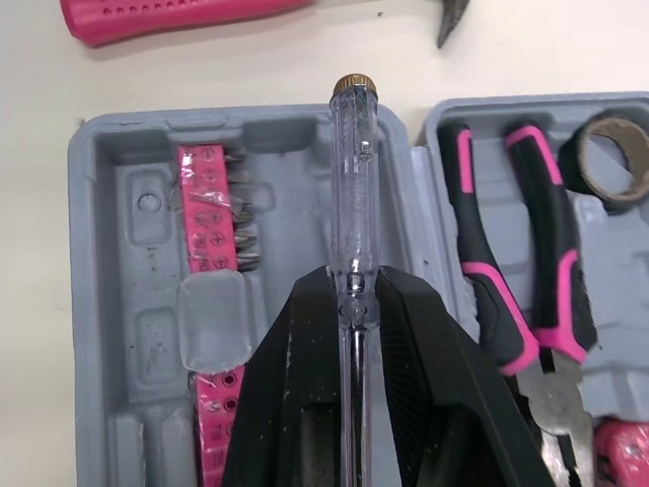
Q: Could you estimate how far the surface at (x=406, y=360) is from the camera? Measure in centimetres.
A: 6.8 centimetres from the camera.
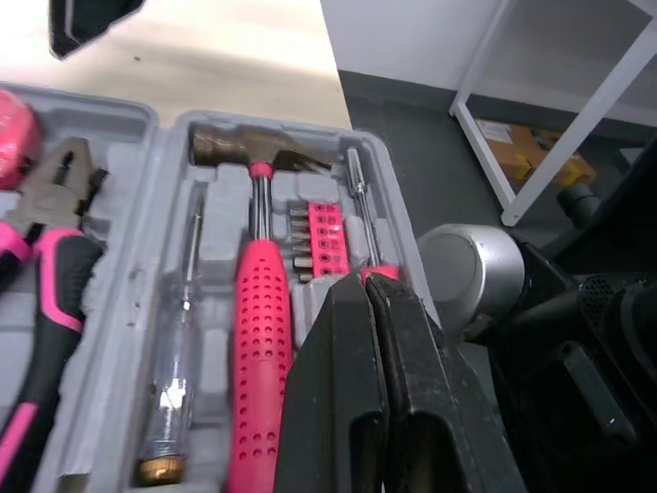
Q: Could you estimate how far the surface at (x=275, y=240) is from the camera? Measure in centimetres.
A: 18.5 centimetres from the camera.
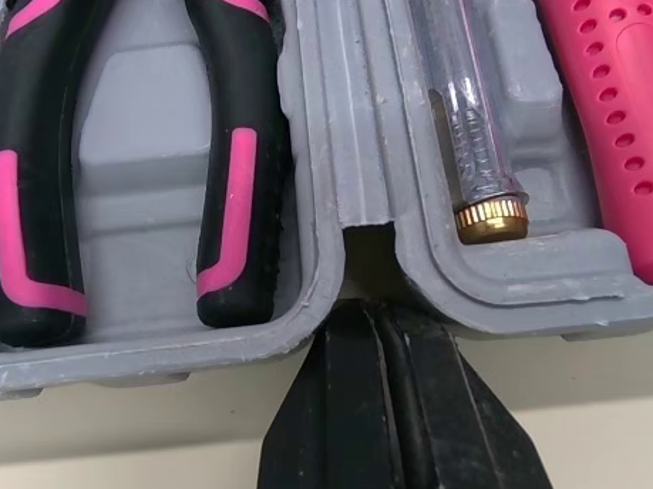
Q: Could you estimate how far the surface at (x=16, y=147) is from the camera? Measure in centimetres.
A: 8.9 centimetres from the camera.
